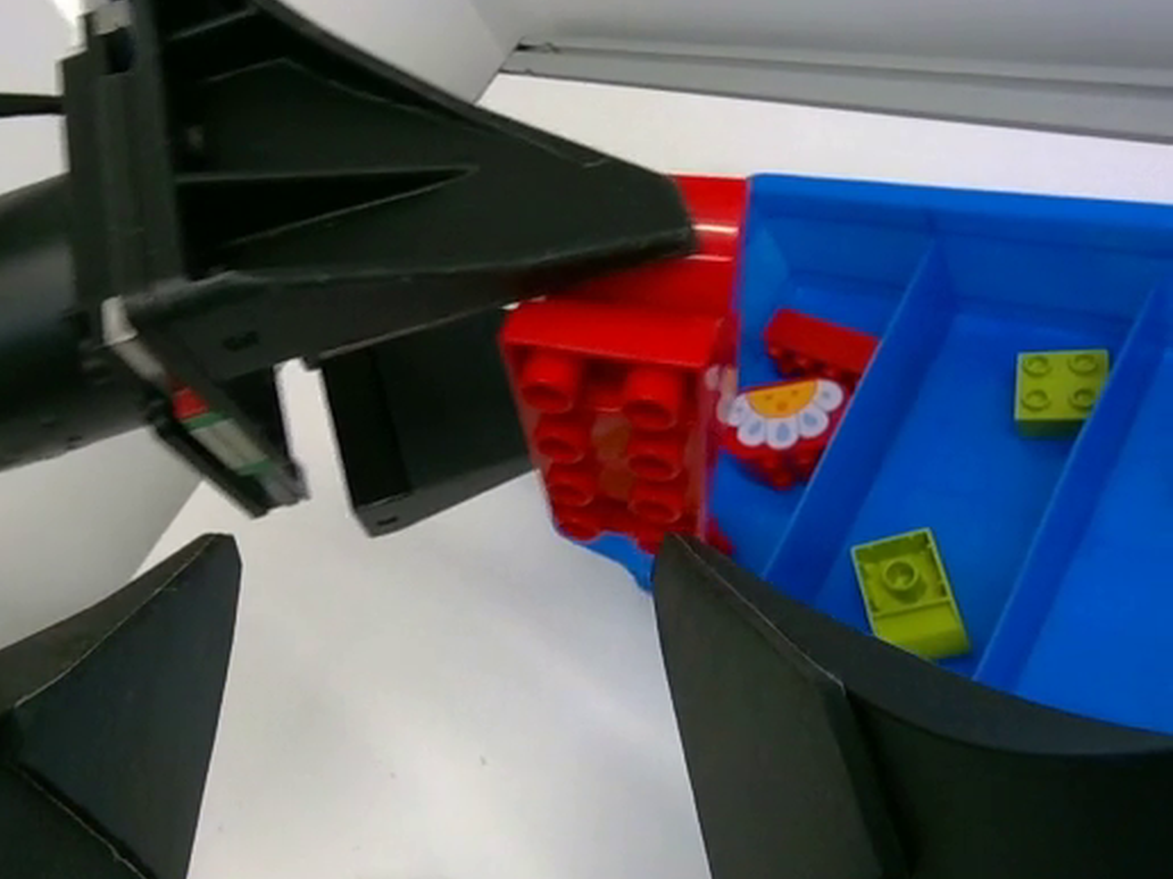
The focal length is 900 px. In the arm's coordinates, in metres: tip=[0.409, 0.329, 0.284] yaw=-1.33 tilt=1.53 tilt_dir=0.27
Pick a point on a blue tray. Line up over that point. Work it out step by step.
Blue tray: at (1053, 525)
Going straight down, the gripper lands at: (860, 869)
Error right in the picture ≈ 0.105 m
Error up in the picture ≈ 0.091 m
Picture right, in the arm's axes = (cos(yaw), sin(yaw)) = (cos(-1.33), sin(-1.33)) = (0.238, -0.971)
Picture up, in the arm's axes = (-sin(yaw), cos(yaw)) = (0.971, 0.238)
Move = error right · picture right + error up · picture up = 0.105 · (0.238, -0.971) + 0.091 · (0.971, 0.238) = (0.113, -0.080) m
New position = tip + move = (0.409, 0.329) + (0.113, -0.080) = (0.522, 0.249) m
Distance to move = √(0.113² + (-0.080)²) = 0.138 m
Lined up already (within 0.02 m)? 0.138 ≥ 0.02, so no
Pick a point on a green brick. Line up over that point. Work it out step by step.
Green brick: at (908, 593)
Going straight down, the gripper lands at: (860, 869)
Error right in the picture ≈ 0.049 m
Error up in the picture ≈ 0.091 m
Picture right, in the arm's axes = (cos(yaw), sin(yaw)) = (cos(-1.33), sin(-1.33)) = (0.238, -0.971)
Picture up, in the arm's axes = (-sin(yaw), cos(yaw)) = (0.971, 0.238)
Move = error right · picture right + error up · picture up = 0.049 · (0.238, -0.971) + 0.091 · (0.971, 0.238) = (0.100, -0.026) m
New position = tip + move = (0.409, 0.329) + (0.100, -0.026) = (0.509, 0.303) m
Distance to move = √(0.100² + (-0.026)²) = 0.103 m
Lined up already (within 0.02 m)? 0.103 ≥ 0.02, so no
